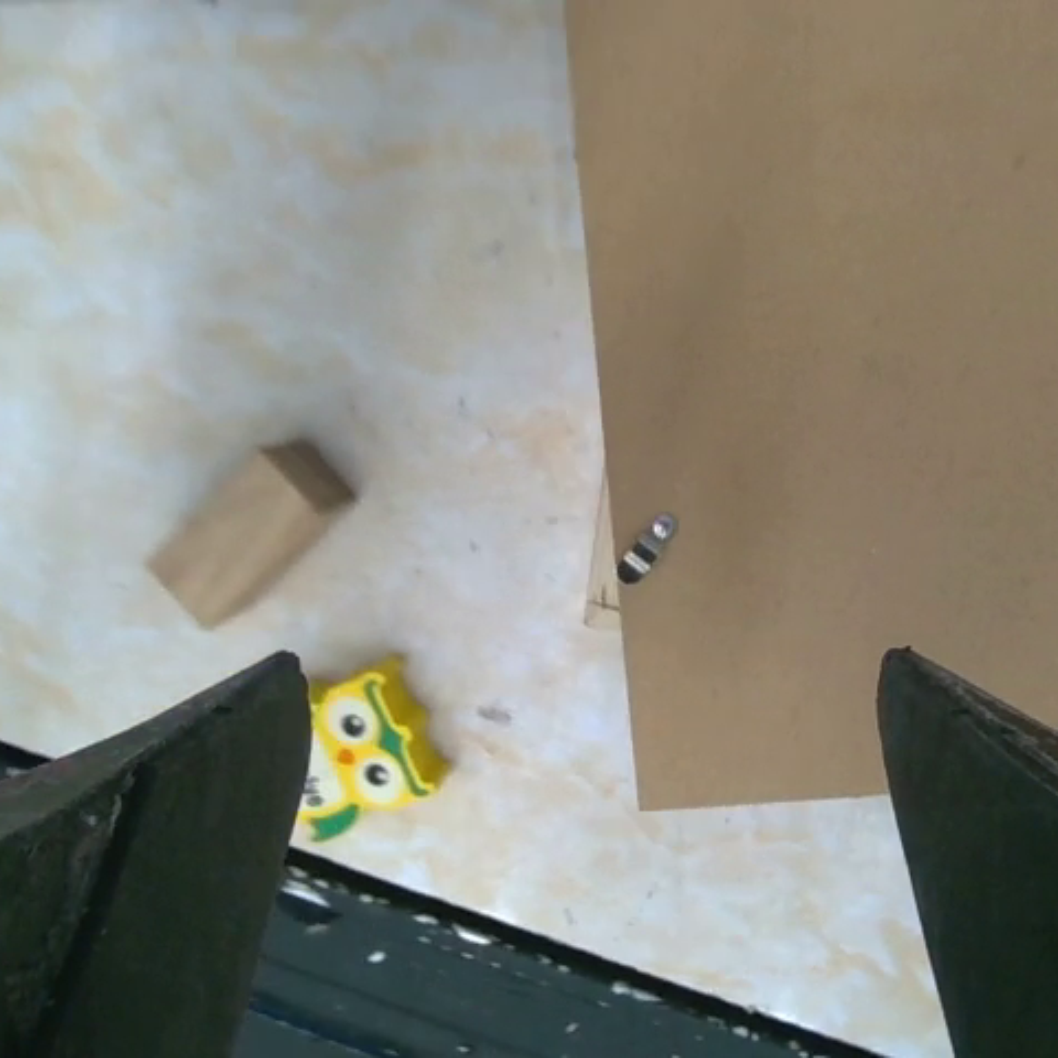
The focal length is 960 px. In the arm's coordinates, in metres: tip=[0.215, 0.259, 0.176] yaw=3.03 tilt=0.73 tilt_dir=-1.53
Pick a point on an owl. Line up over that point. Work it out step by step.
Owl: pixel (373, 750)
Spot straight below the gripper: (656, 547)
Offset right in the picture ~ -0.098 m
Offset up in the picture ~ -0.079 m
Picture right, in the arm's axes = (cos(yaw), sin(yaw)) = (cos(3.03), sin(3.03)) = (-0.994, 0.111)
Picture up, in the arm's axes = (-sin(yaw), cos(yaw)) = (-0.111, -0.994)
Move = offset right * picture right + offset up * picture up = -0.098 * (-0.994, 0.111) + (-0.079) * (-0.111, -0.994) = (0.106, 0.068) m
New position = tip + move = (0.215, 0.259) + (0.106, 0.068) = (0.321, 0.327) m
Length of the move = sqrt(0.106**2 + 0.068**2) = 0.126 m
Lined up to begin with (within 0.02 m)? 0.126 >= 0.02, so no
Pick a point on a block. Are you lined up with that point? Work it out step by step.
Block: pixel (250, 530)
Spot straight below the gripper: (656, 547)
Offset right in the picture ~ -0.132 m
Offset up in the picture ~ -0.003 m
Picture right, in the arm's axes = (cos(yaw), sin(yaw)) = (cos(3.03), sin(3.03)) = (-0.994, 0.111)
Picture up, in the arm's axes = (-sin(yaw), cos(yaw)) = (-0.111, -0.994)
Move = offset right * picture right + offset up * picture up = -0.132 * (-0.994, 0.111) + (-0.003) * (-0.111, -0.994) = (0.132, -0.012) m
New position = tip + move = (0.215, 0.259) + (0.132, -0.012) = (0.347, 0.247) m
Length of the move = sqrt(0.132**2 + (-0.012)**2) = 0.133 m
Lined up (within 0.02 m)? 0.133 >= 0.02, so no
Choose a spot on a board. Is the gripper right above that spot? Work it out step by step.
Board: pixel (1050, 331)
Spot straight below the gripper: (656, 547)
Offset right in the picture ~ 0.107 m
Offset up in the picture ~ 0.060 m
Picture right, in the arm's axes = (cos(yaw), sin(yaw)) = (cos(3.03), sin(3.03)) = (-0.994, 0.111)
Picture up, in the arm's axes = (-sin(yaw), cos(yaw)) = (-0.111, -0.994)
Move = offset right * picture right + offset up * picture up = 0.107 * (-0.994, 0.111) + 0.060 * (-0.111, -0.994) = (-0.113, -0.048) m
New position = tip + move = (0.215, 0.259) + (-0.113, -0.048) = (0.102, 0.211) m
Length of the move = sqrt((-0.113)**2 + (-0.048)**2) = 0.123 m
Lined up (within 0.02 m)? 0.123 >= 0.02, so no
